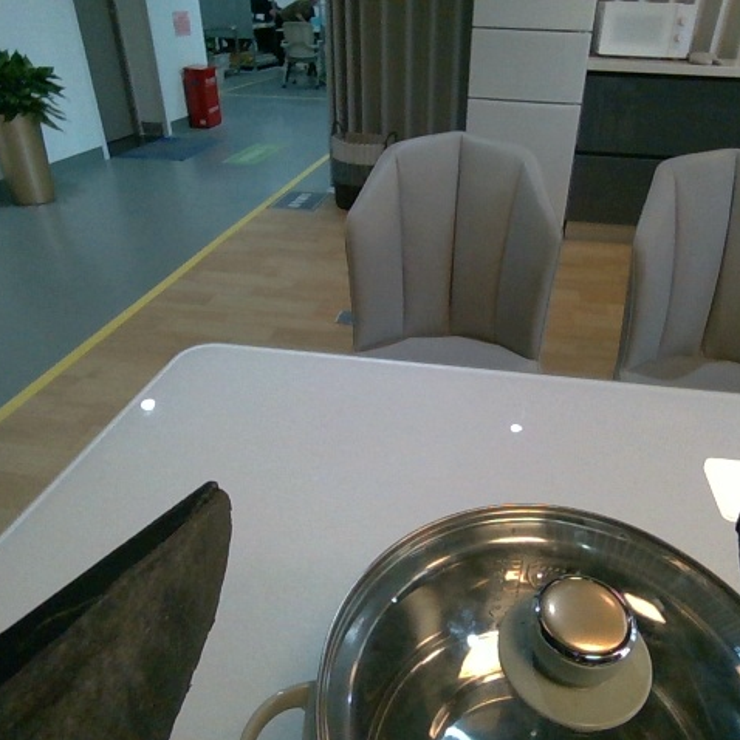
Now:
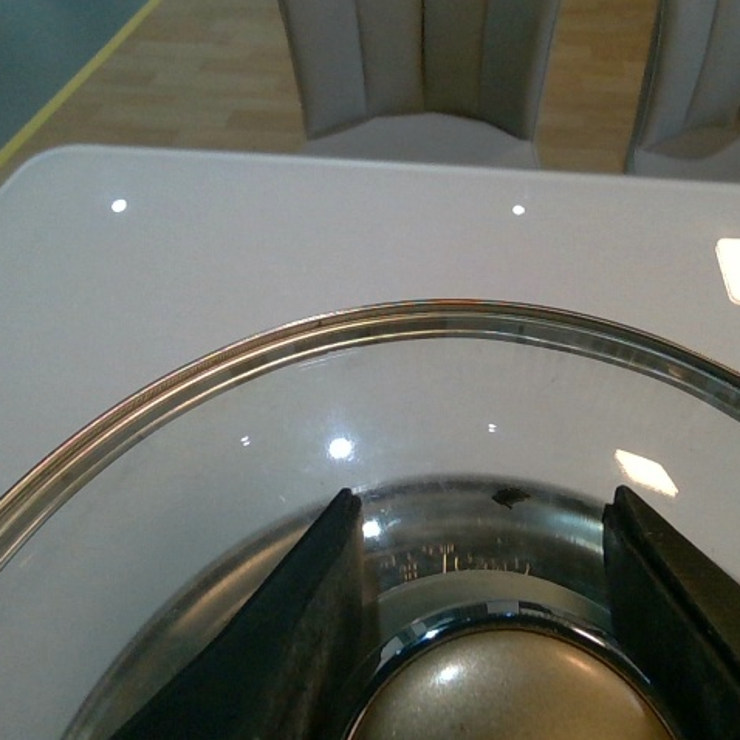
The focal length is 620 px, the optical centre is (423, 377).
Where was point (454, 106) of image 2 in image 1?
[474, 331]
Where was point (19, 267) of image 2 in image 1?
[180, 422]
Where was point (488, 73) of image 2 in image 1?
[502, 309]
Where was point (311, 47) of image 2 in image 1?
[367, 284]
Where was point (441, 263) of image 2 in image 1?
[485, 433]
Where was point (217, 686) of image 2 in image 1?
on the gripper
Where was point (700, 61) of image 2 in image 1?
[665, 307]
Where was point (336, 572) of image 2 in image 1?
on the gripper
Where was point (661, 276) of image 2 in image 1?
[641, 447]
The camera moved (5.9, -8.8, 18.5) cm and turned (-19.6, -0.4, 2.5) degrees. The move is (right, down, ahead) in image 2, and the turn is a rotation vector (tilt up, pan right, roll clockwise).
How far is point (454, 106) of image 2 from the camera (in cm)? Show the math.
Match in image 1: (474, 331)
Lens distortion: small
Corrected for the turn = (474, 331) rotated by (19.6, 0.4, -2.5) degrees = (476, 100)
Disparity in x = 476 - 454 = 22 px
Pixels from centre = 476 - 423 = 53 px
Depth = (focal length * move right - pixels from centre * move ahead) / disparity = (620 * 5.9 - 53 * 18.5) / 22 = (3658 - 980.5) / 22 = 2677.5 / 22 = 121.7 cm
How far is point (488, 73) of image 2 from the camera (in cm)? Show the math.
Match in image 1: (502, 309)
Lens distortion: small
Corrected for the turn = (502, 309) rotated by (19.6, 0.4, -2.5) degrees = (507, 72)
Disparity in x = 507 - 488 = 19 px
Pixels from centre = 507 - 423 = 84 px
Depth = (focal length * move right - pixels from centre * move ahead) / disparity = (620 * 5.9 - 84 * 18.5) / 19 = (3658 - 1554) / 19 = 2104 / 19 = 110.7 cm
